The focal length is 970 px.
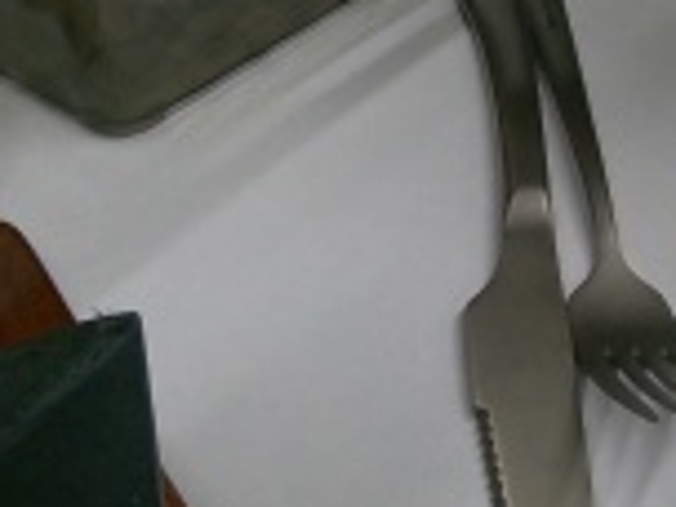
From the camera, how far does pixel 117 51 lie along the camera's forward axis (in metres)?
0.228

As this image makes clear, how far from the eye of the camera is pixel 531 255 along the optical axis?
20.7 centimetres

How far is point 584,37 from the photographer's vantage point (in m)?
0.278

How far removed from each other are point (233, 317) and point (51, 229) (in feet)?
0.152

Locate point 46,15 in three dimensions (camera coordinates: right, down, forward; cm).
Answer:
(-6.1, -5.1, 22.7)

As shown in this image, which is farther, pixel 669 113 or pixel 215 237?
pixel 669 113

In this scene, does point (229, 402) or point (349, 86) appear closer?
point (229, 402)

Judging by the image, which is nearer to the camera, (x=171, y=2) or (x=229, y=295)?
(x=229, y=295)

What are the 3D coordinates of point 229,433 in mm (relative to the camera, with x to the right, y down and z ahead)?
(-18, 32, 179)

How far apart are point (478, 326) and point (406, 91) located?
8.6 centimetres

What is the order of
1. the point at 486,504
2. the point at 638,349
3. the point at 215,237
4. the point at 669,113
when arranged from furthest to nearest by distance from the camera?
the point at 669,113, the point at 215,237, the point at 638,349, the point at 486,504

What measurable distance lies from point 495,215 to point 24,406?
160 millimetres

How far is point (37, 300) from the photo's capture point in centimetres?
19.4

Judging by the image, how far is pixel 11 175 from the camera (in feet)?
0.758

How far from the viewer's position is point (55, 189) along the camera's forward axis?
8.96 inches

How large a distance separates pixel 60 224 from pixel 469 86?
10.7 centimetres

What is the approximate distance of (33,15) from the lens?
9.07 inches

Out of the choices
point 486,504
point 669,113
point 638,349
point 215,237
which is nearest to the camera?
point 486,504

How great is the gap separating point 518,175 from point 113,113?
9.4cm

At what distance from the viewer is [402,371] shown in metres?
0.188

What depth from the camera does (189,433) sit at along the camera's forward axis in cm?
18.0

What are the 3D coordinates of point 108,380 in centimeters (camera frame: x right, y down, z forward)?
(-1.7, 1.0, 8.1)
